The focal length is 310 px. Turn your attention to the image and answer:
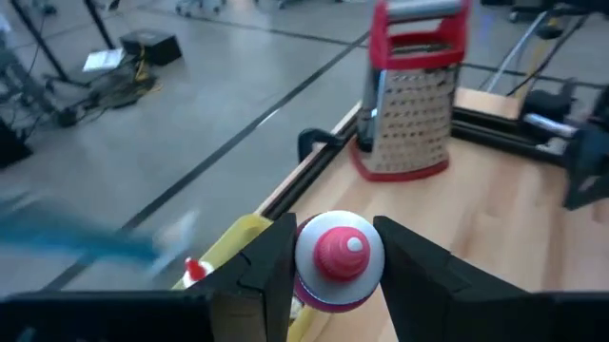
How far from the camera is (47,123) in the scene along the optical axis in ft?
7.728

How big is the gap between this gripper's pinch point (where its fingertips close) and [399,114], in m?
0.341

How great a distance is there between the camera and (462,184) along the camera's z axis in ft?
1.515

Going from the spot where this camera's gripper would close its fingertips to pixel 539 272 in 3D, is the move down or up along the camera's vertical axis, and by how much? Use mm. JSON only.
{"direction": "down", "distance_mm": 96}

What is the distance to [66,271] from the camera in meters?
1.386

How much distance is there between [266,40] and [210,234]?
7.844 feet

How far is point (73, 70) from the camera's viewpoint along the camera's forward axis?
274.8 centimetres

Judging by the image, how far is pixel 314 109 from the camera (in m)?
2.182

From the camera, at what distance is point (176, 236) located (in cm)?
148.1

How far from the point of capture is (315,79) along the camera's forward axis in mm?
2492

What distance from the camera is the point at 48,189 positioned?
5.954ft

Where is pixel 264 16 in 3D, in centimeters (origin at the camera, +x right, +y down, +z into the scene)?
(-52.5, -192.3, 373.4)

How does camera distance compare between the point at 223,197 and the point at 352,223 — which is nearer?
the point at 352,223

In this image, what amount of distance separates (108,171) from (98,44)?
2118 mm

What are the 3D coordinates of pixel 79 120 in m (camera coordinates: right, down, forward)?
(-1.771, -0.421, 2.371)

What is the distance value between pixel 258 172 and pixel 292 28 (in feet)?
7.401

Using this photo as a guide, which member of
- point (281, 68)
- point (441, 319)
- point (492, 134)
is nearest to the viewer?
point (441, 319)

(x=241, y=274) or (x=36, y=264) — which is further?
(x=36, y=264)

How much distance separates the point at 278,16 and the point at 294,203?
12.418 ft

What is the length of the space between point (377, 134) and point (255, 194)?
4.162 feet

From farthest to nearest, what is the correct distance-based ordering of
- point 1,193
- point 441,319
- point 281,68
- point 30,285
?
1. point 281,68
2. point 1,193
3. point 30,285
4. point 441,319

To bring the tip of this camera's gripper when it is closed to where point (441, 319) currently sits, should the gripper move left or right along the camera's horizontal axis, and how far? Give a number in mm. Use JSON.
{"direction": "right", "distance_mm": 17}

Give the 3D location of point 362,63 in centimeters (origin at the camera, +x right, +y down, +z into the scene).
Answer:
(47.0, -95.2, 263.2)

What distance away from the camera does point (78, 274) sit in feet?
4.486

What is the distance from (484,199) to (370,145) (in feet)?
0.589

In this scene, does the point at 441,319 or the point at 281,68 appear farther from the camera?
the point at 281,68

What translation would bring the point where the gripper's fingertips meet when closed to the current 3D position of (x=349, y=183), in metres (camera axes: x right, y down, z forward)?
(0.056, -0.004, 0.374)
